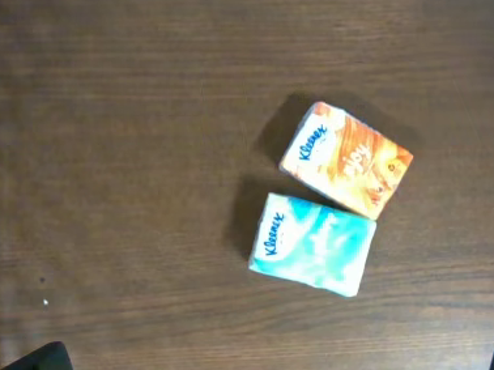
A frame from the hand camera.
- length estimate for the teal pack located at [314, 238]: 7.1 centimeters
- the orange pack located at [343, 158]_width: 7.6 centimeters
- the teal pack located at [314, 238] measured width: 4.9 centimeters
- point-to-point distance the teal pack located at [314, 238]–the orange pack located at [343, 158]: 5.6 centimeters
